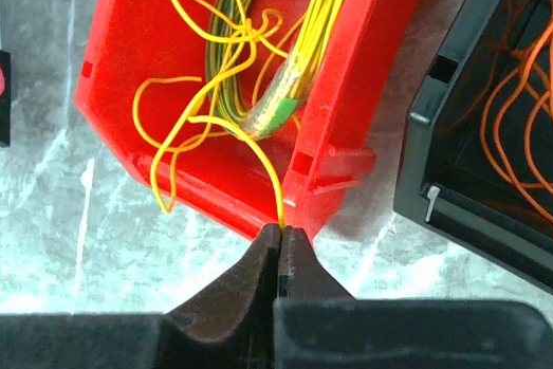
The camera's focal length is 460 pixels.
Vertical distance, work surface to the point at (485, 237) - 0.036 meters
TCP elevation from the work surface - 0.090 meters
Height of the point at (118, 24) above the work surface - 0.073 meters
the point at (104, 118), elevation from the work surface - 0.067 meters
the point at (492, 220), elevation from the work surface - 0.044 meters
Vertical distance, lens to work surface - 0.221 meters
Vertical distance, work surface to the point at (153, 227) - 0.000 meters
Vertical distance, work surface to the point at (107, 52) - 0.074 meters
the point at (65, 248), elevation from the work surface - 0.000 meters
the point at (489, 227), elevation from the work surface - 0.042 meters
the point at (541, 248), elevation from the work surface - 0.044 meters
